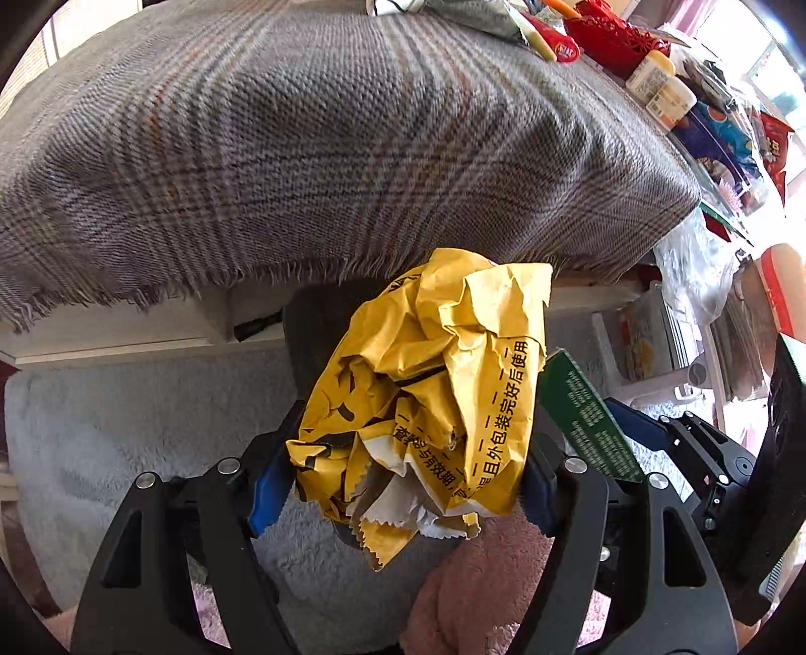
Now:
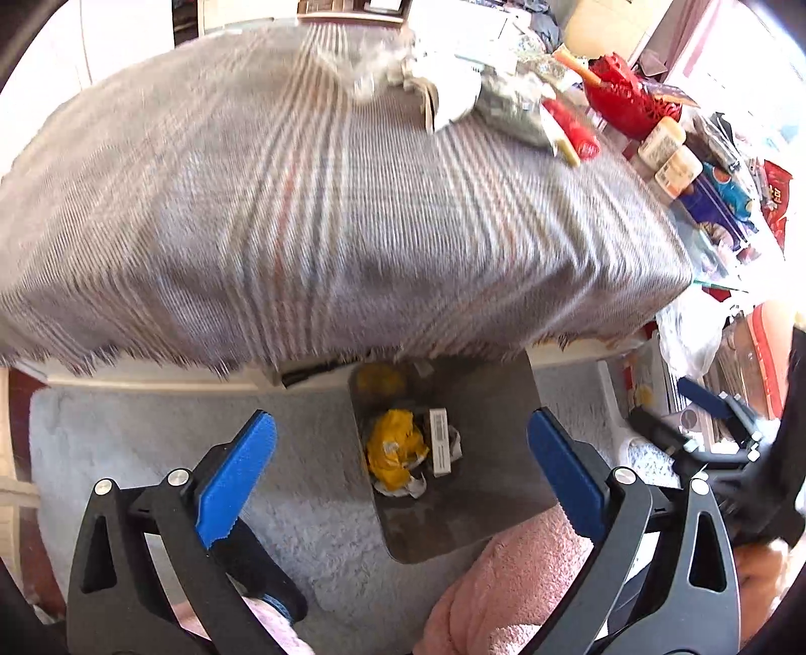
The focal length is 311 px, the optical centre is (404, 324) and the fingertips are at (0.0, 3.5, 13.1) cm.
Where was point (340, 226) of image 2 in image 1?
[233, 68]
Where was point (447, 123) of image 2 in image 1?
[393, 10]
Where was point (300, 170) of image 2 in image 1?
[210, 45]
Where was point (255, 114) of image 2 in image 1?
[187, 26]
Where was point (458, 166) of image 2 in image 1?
[399, 32]
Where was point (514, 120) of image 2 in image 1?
[474, 10]
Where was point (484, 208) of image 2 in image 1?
[428, 56]
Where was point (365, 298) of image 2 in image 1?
[268, 159]
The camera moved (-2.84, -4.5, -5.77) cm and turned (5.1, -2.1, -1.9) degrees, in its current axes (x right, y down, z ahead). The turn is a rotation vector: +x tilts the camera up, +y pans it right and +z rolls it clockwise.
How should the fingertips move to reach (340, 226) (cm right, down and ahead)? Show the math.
In image 1: (233, 68)
Lens distortion: too large to triangulate
Depth by eye ≈ 14.2 cm
Right of the camera ≈ -3.1 cm
Down from the camera ≈ -4.7 cm
From the fingertips = (right, down, depth) - fingertips = (-3.1, -4.7, 14.2) - (0.0, 3.5, 13.1) = (-3.1, -8.2, 1.1) cm
If I closed now, would that point be between the fingertips? no
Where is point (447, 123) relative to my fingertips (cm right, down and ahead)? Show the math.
In image 1: (393, 10)
Lens distortion: too large to triangulate
Depth by eye ≈ 20.9 cm
Right of the camera ≈ 3.4 cm
Down from the camera ≈ -16.1 cm
From the fingertips = (right, down, depth) - fingertips = (3.4, -16.1, 20.9) - (0.0, 3.5, 13.1) = (3.4, -19.6, 7.8) cm
If I closed now, would that point be between the fingertips? no
